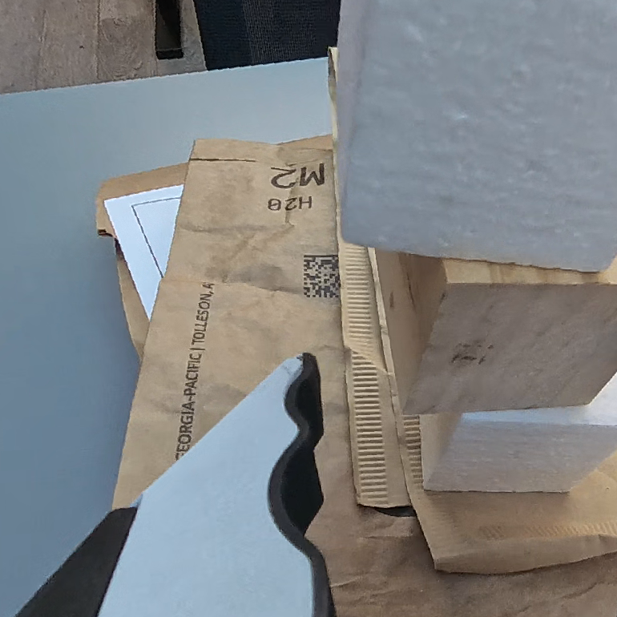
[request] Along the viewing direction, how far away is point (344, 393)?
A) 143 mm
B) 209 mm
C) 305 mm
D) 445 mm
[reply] B
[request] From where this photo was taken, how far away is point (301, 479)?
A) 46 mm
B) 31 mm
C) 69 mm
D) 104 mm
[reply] D
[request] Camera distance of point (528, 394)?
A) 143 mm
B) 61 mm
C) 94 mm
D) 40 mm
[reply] A
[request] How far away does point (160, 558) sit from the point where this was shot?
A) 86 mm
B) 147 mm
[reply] A
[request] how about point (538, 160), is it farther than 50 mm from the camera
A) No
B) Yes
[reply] B
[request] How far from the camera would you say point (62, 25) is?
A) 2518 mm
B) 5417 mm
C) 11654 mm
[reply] A
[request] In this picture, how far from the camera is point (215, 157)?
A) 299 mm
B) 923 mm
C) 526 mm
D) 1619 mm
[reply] A
